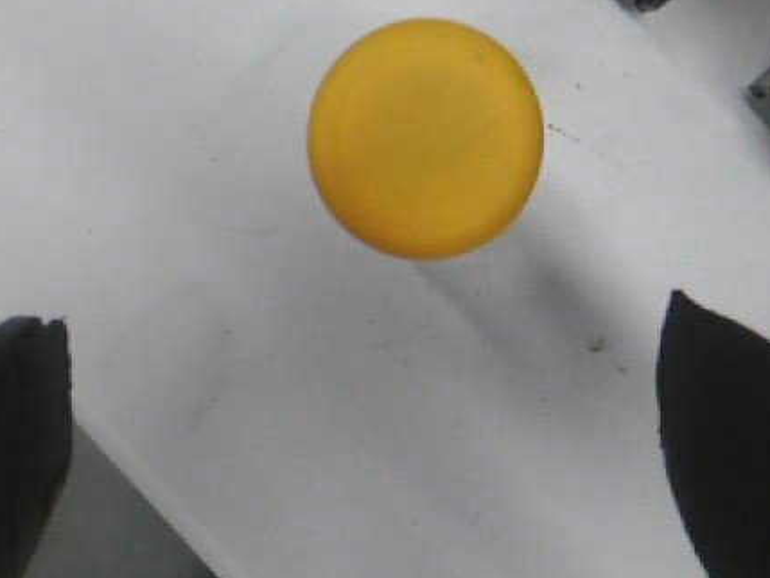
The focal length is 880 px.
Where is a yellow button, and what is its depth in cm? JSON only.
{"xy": [426, 121], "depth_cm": 14.0}
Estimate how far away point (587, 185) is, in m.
0.21
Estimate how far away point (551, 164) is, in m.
0.21
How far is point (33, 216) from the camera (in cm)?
22.1
